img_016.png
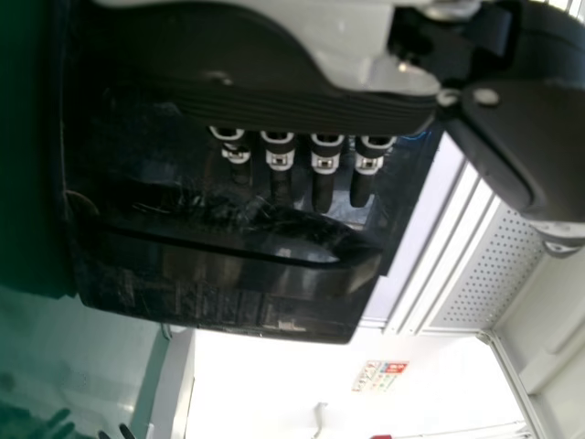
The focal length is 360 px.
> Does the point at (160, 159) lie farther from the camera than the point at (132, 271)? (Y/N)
N
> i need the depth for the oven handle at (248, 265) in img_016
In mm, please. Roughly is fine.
227
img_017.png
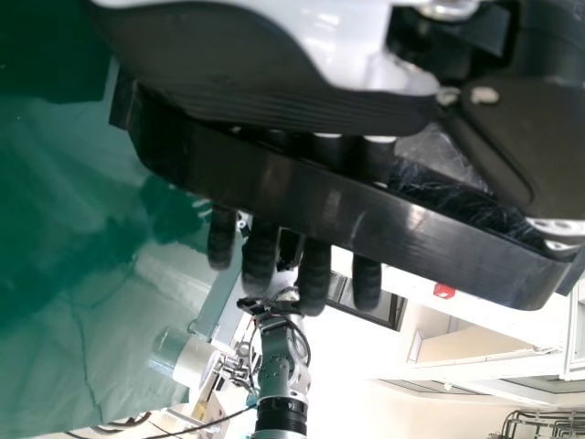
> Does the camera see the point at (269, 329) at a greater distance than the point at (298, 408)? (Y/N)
Y
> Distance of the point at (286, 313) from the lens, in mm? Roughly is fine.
436
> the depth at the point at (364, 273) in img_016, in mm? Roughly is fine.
224
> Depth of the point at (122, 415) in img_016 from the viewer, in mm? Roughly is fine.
373
